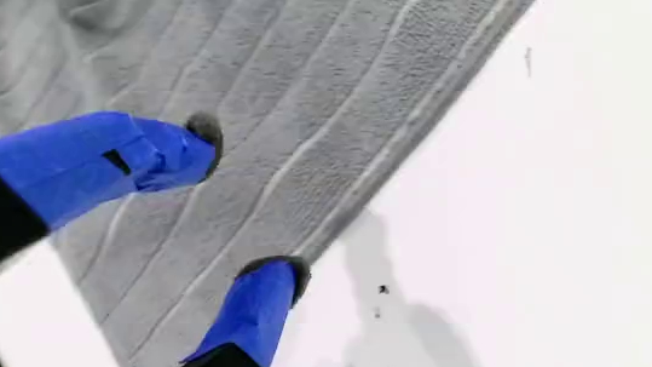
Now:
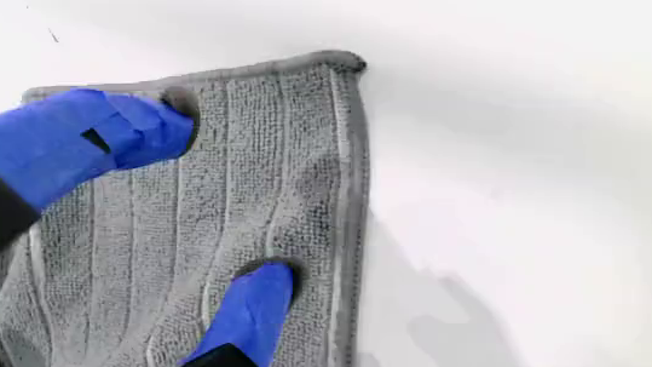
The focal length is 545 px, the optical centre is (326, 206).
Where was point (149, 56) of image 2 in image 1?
out of view
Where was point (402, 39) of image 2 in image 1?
out of view
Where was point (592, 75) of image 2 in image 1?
out of view
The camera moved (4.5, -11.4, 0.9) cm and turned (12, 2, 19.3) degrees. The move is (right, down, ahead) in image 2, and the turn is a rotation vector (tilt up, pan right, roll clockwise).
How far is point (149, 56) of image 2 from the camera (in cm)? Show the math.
Same point in image 1: out of view, so can't triangulate
Depth by eye ~ 20.6 cm
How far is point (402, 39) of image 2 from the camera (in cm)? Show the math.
Same point in image 1: out of view, so can't triangulate
Depth by eye ~ 15.6 cm
